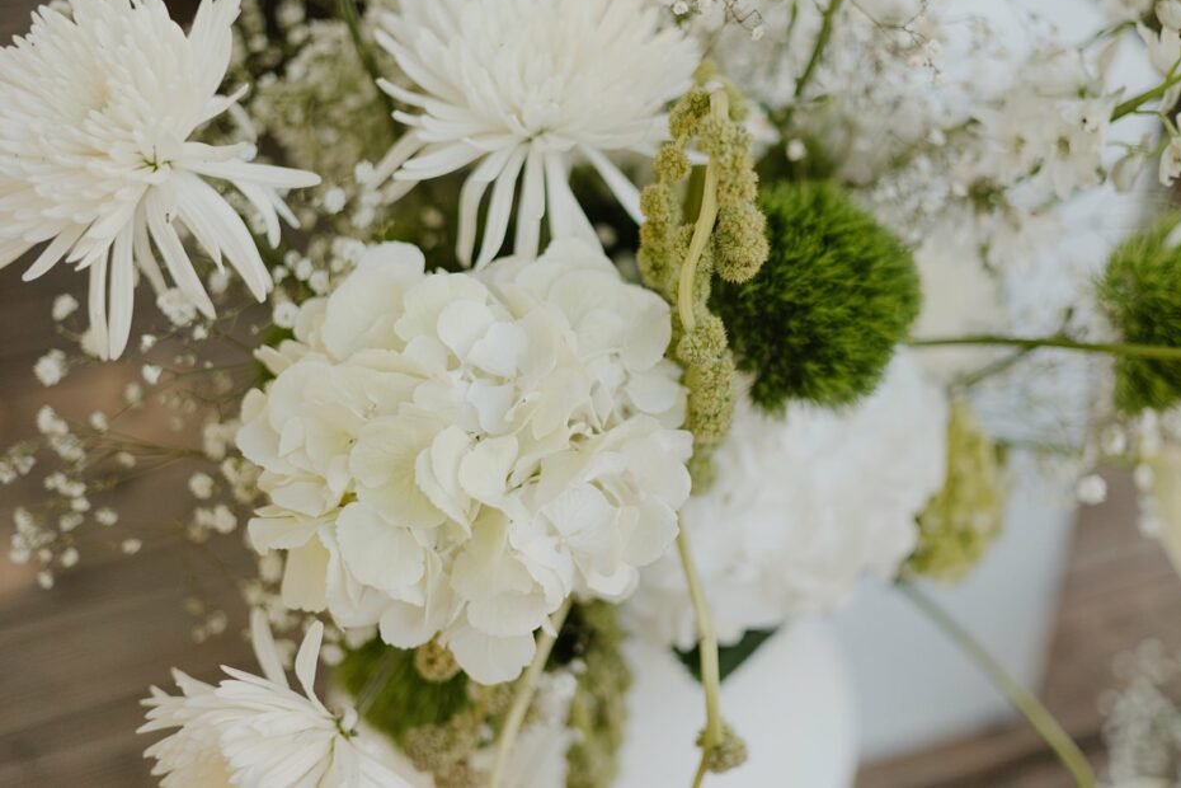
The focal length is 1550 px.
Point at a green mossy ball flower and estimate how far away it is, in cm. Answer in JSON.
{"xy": [820, 300], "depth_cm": 51.7}
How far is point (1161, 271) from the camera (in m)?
0.593
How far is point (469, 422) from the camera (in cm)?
46.2
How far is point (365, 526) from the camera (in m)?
0.454
